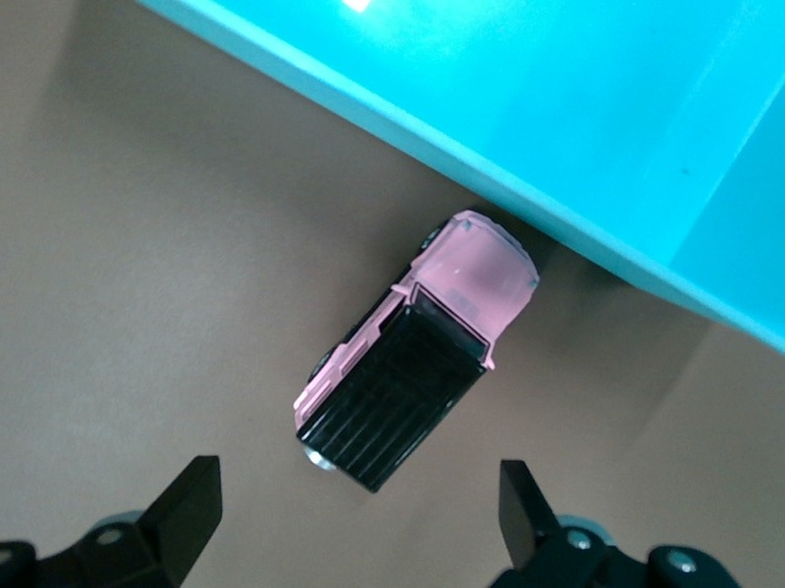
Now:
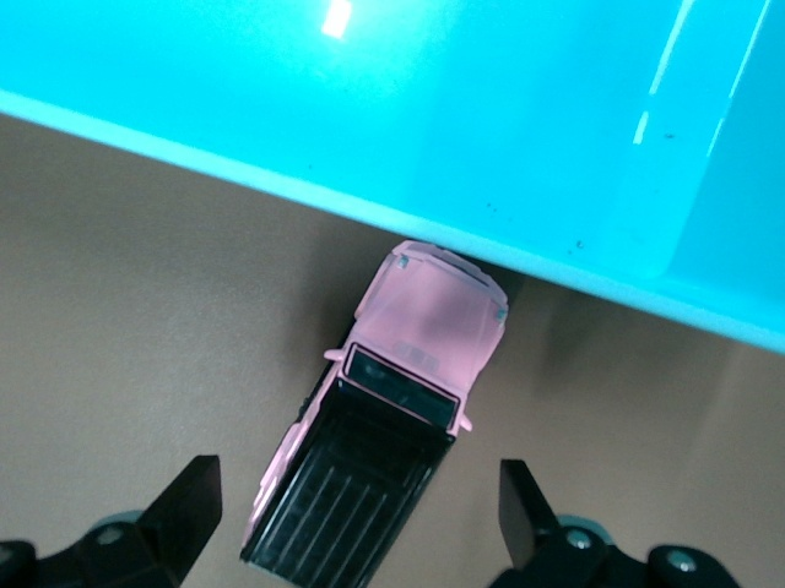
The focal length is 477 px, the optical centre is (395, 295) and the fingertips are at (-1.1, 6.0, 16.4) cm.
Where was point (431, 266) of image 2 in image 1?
[487, 233]
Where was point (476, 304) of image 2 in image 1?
[516, 271]
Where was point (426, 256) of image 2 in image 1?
[484, 225]
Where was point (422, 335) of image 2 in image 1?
[470, 287]
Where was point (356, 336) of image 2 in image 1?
[419, 278]
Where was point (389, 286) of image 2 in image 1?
[452, 243]
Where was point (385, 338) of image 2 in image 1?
[441, 284]
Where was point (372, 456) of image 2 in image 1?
[420, 371]
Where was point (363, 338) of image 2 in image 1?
[424, 281]
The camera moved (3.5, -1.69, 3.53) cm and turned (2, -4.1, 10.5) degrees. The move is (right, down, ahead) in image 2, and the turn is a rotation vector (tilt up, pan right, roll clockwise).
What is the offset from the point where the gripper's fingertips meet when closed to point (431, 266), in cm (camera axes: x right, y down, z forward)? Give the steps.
In image 1: (487, 233)
Lens distortion: small
Corrected for the turn = (487, 233) rotated by (-2, 4.1, -10.5) degrees = (511, 230)
Shift in x = 511 − 431 = 80 px
Pixels from centre = 511 − 395 = 116 px
Depth = (focal length × move right − pixels from centre × move ahead) / shift = (477 × 3.5 − 116 × 3.53) / 80 = (1669.5 − 409.48) / 80 = 1260.02 / 80 = 15.8 cm
Right of the camera = (x − centre x) × depth / focal length = (431 − 395) × 15.8 / 477 = 1.2 cm
Down from the camera = (y − centre y) × depth / focal length = (266 − 295) × 15.8 / 477 = -1.0 cm
From the fingertips = (right, down, depth) − fingertips = (1.2, -1.0, 15.8) − (-1.1, 6.0, 16.4) = (2.3, -7.0, -0.6) cm
Between the fingers? no
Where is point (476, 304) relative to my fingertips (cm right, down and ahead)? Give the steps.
In image 1: (516, 271)
Lens distortion: small
Corrected for the turn = (516, 271) rotated by (-2, 4.1, -10.5) degrees = (548, 262)
Shift in x = 548 − 476 = 72 px
Pixels from centre = 548 − 395 = 153 px
Depth = (focal length × move right − pixels from centre × move ahead) / shift = (477 × 3.5 − 153 × 3.53) / 72 = (1669.5 − 540.09) / 72 = 1129.41 / 72 = 15.7 cm
Right of the camera = (x − centre x) × depth / focal length = (476 − 395) × 15.7 / 477 = 2.7 cm
Down from the camera = (y − centre y) × depth / focal length = (304 − 295) × 15.7 / 477 = 0.3 cm
From the fingertips = (right, down, depth) − fingertips = (2.7, 0.3, 15.7) − (-1.1, 6.0, 16.4) = (3.8, -5.7, -0.7) cm
Between the fingers? no
